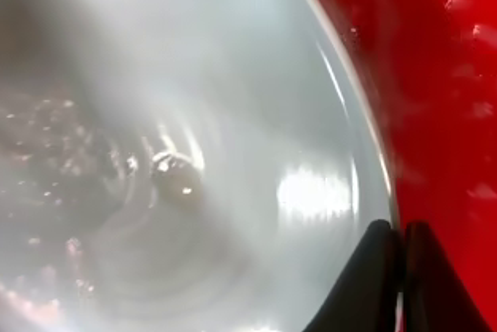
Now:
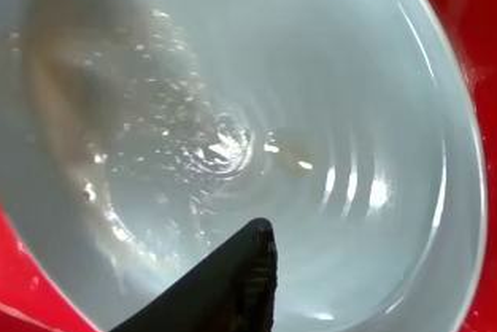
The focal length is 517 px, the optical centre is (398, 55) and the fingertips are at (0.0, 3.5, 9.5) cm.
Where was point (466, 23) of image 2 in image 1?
[396, 50]
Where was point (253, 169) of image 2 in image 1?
[138, 202]
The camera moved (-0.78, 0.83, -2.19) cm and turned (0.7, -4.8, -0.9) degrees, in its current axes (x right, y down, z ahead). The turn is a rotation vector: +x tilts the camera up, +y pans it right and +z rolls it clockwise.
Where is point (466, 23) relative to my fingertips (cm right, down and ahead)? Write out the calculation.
Match in image 1: (396, 50)
Lens distortion: small
Corrected for the turn = (396, 50) rotated by (-0.7, 4.8, 0.9) degrees = (439, 57)
Parallax in y = 57 - 23 = 34 px
Pixels from centre = 57 - 55 = 2 px
Depth = (focal length * move down - pixels from centre * move ahead) / parallax = (517 * 0.83 - 2 * (-2.19)) / 34 = (429.11 - (-4.38)) / 34 = 433.49 / 34 = 12.7 cm
Right of the camera = (x - centre x) * depth / focal length = (466 - 398) * 12.7 / 517 = 1.7 cm
Down from the camera = (y - centre y) * depth / focal length = (23 - 55) * 12.7 / 517 = -0.8 cm
From the fingertips = (right, down, depth) - fingertips = (1.7, -0.8, 12.7) - (0.0, 3.5, 9.5) = (1.7, -4.3, 3.2) cm
Between the fingers? no
